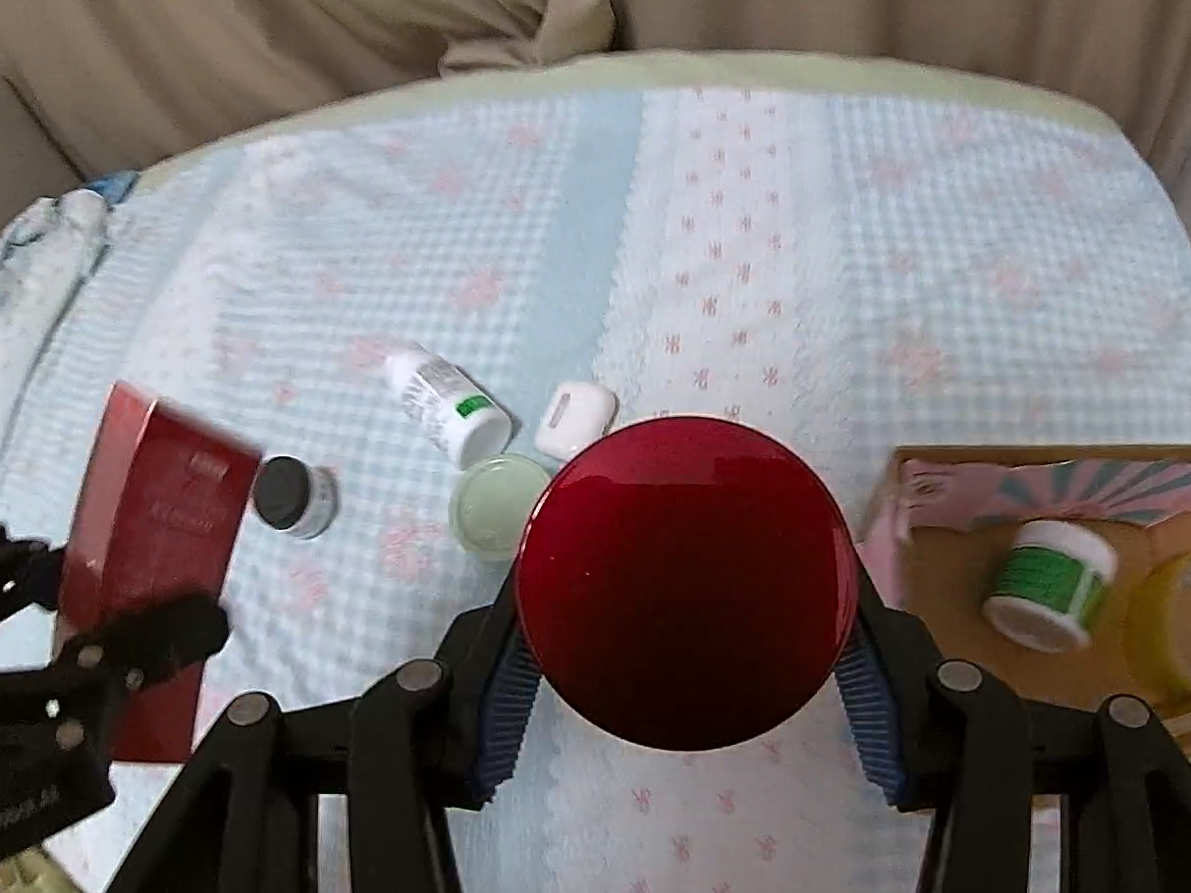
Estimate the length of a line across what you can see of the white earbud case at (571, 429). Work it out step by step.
Real size ≈ 5.6 cm
Endpoints: (556, 461), (595, 383)
Size in the image = √((595 - 556)² + (461 - 383)²) = 87 px
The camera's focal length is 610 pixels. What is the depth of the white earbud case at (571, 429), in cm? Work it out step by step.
Depth = focal length · real size / size in the image = 610 · 5.6 / 87 = 39.3 cm
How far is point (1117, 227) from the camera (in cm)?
42.4
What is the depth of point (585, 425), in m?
0.375
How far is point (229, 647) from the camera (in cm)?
31.6
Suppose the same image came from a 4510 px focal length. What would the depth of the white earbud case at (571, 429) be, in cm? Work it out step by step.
Depth = focal length · real size / size in the image = 4510 · 5.6 / 87 = 290.3 cm
